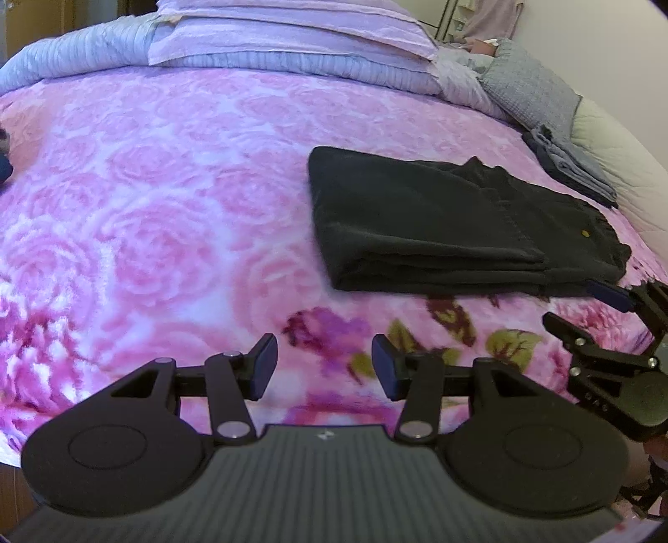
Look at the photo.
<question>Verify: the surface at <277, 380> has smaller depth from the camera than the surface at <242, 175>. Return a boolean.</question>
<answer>True</answer>
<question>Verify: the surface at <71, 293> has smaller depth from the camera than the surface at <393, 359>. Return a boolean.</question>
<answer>False</answer>
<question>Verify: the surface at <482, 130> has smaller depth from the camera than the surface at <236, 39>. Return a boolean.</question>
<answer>False</answer>
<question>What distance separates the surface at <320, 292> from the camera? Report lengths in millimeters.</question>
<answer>~242 mm</answer>
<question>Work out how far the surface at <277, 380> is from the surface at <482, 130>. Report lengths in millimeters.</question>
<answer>~835 mm</answer>
